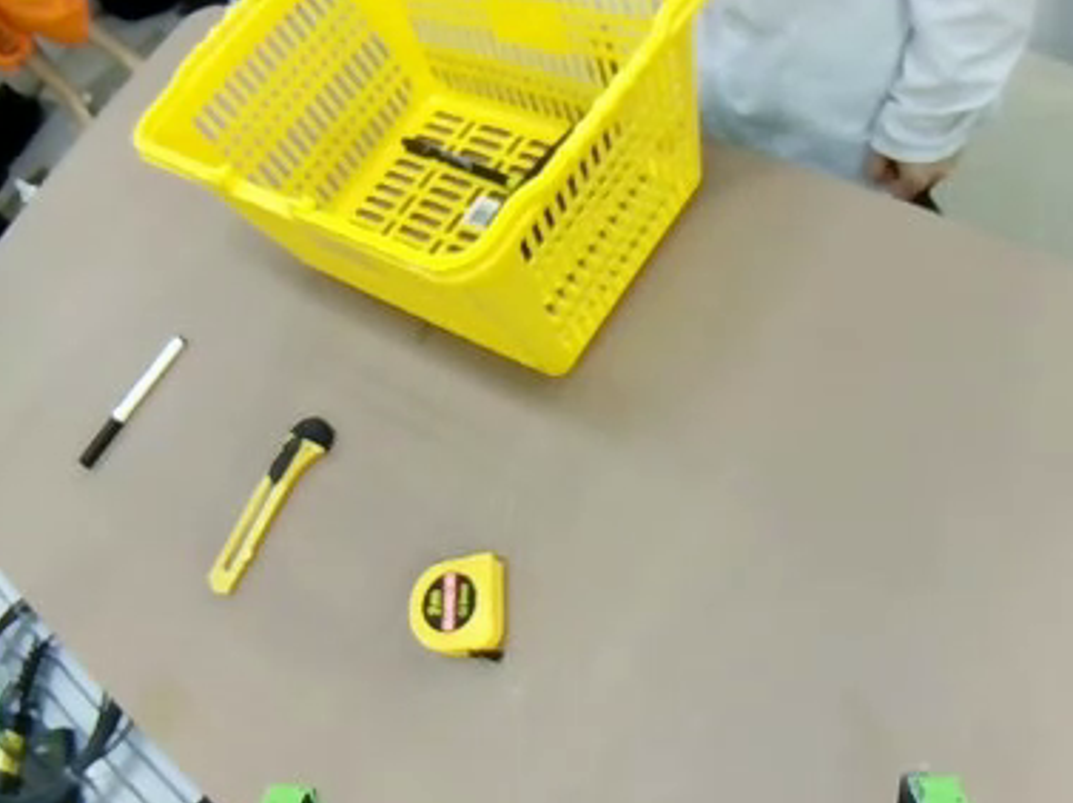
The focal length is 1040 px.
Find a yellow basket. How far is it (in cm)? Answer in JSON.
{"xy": [448, 103], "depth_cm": 82.9}
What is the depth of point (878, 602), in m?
0.58
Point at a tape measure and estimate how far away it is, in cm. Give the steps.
Position in the image: (459, 596)
Edge pixels: (458, 559), (458, 656)
Span in pixels = 656 - 559 = 97 px
True span: about 6.0 cm
Depth = focal length * true span / span in pixels = 1040 * 6.0 / 97 = 64.3 cm
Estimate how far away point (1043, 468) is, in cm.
58.5
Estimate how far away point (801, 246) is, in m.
0.69
